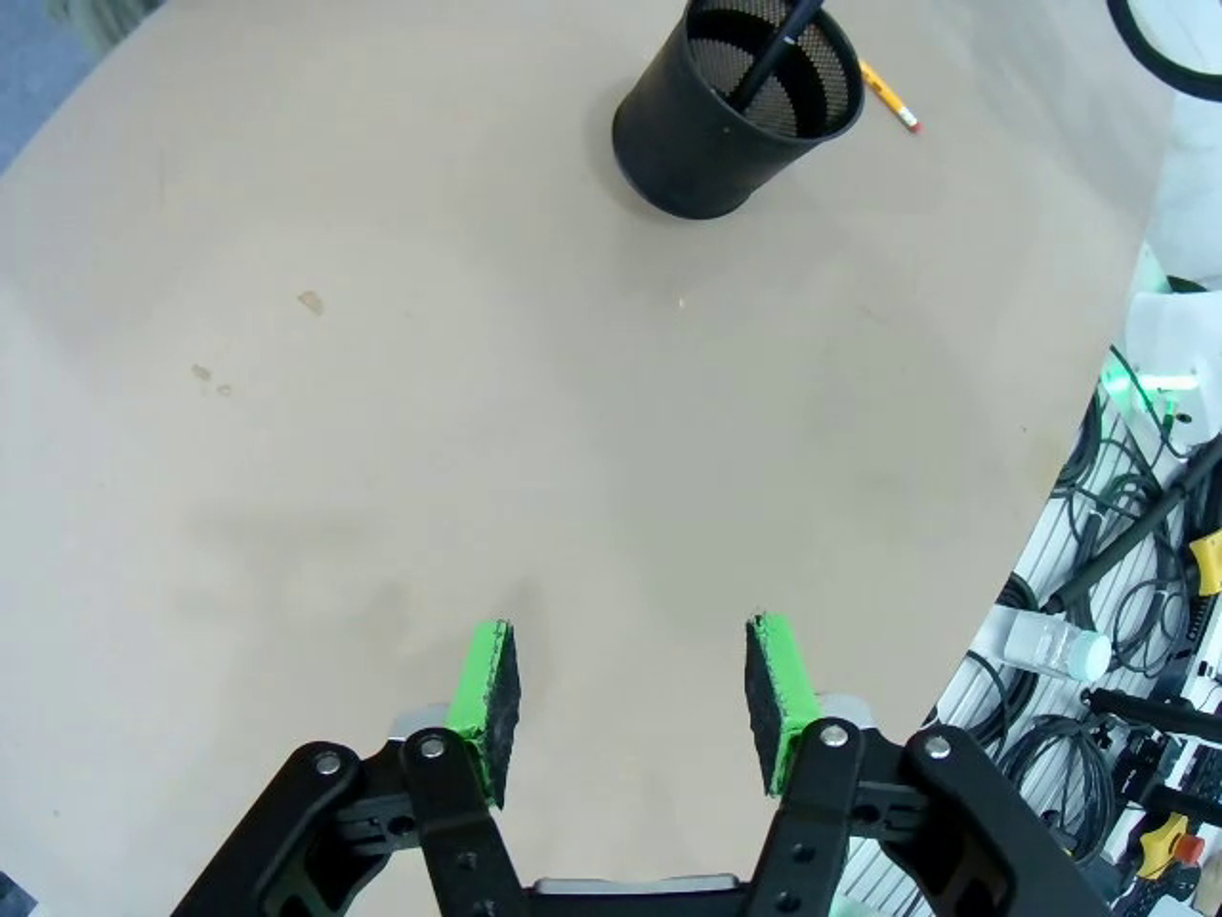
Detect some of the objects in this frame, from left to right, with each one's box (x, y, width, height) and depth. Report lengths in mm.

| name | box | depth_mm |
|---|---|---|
| black mesh pen holder | [613, 0, 250, 220] | 257 |
| yellow pencil | [859, 59, 63, 75] | 349 |
| clear plastic bottle | [972, 606, 139, 76] | 488 |

